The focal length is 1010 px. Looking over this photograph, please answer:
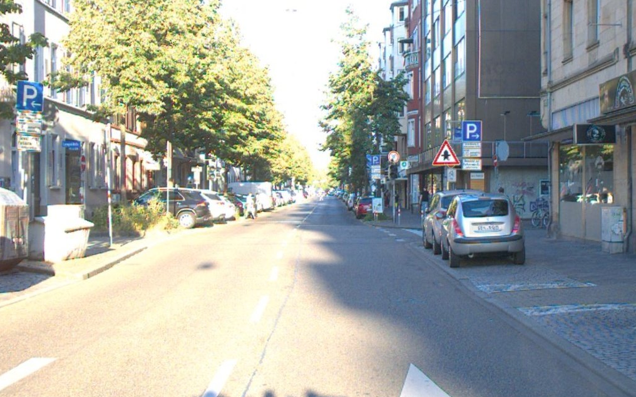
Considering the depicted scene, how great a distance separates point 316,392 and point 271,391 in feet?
1.17

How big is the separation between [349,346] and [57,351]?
294 cm

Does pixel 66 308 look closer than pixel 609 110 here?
Yes

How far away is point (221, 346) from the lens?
1049 cm

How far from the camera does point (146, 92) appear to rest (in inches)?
1533

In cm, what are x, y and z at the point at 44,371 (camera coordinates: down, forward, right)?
(145, 896, -241)

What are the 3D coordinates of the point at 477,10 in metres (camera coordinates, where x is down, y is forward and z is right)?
(-9.21, 51.75, 8.23)

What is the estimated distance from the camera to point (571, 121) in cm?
2879

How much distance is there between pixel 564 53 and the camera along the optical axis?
98.3 ft

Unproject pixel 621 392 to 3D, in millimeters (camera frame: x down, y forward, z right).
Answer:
(1516, 8182, 2479)

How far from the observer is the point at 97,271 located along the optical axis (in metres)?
20.0

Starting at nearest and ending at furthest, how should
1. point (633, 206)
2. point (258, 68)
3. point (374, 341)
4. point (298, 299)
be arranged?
point (374, 341) → point (298, 299) → point (633, 206) → point (258, 68)

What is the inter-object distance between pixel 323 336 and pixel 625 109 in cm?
1155

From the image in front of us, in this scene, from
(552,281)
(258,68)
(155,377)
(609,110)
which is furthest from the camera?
(258,68)

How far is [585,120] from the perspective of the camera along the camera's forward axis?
2725cm

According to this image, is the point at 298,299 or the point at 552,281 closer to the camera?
the point at 298,299

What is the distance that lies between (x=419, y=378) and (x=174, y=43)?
33.9 meters

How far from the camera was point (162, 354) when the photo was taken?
996cm

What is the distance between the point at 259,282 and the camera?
17.9 metres

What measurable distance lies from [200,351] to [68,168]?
44.6 meters

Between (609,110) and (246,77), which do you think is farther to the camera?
(246,77)

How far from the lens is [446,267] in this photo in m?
22.1

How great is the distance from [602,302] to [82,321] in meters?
7.26
